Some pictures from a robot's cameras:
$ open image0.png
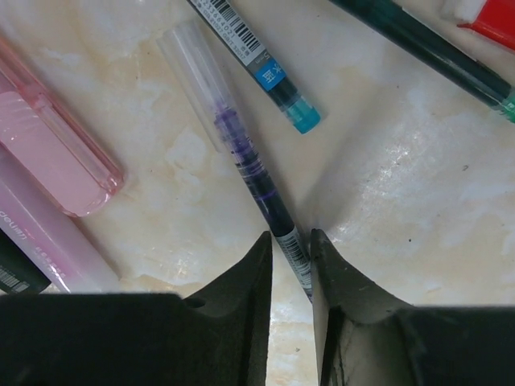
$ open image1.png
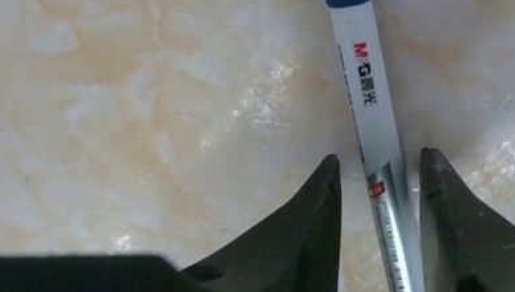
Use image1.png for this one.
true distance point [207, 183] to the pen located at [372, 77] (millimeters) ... 57
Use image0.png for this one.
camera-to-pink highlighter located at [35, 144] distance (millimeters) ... 130
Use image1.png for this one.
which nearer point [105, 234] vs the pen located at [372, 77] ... pen located at [372, 77]
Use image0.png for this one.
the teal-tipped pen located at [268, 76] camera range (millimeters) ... 113
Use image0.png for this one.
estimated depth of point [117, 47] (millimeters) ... 124
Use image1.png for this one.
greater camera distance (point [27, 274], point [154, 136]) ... point [154, 136]
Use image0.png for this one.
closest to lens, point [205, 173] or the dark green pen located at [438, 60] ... dark green pen located at [438, 60]
